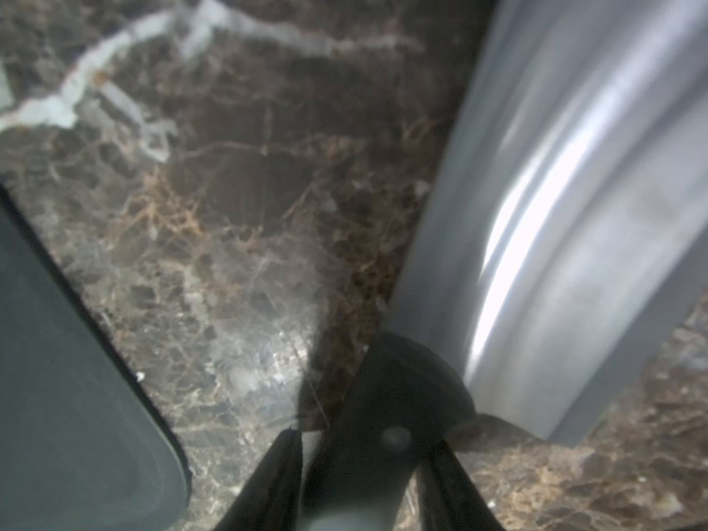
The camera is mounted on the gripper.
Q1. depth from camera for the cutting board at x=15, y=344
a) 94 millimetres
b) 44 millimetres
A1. a

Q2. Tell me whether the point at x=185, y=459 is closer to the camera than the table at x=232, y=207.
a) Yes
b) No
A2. b

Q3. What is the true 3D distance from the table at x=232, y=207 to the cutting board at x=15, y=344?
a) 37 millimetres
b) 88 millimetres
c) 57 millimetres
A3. b

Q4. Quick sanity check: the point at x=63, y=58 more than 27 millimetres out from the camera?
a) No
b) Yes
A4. b

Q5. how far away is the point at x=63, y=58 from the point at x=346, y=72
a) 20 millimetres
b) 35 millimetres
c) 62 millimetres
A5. c

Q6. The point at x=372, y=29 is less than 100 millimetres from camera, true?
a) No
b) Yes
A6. b

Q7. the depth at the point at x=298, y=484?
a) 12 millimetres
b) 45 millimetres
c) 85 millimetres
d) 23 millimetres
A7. c

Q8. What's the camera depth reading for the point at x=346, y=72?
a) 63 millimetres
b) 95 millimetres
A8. a

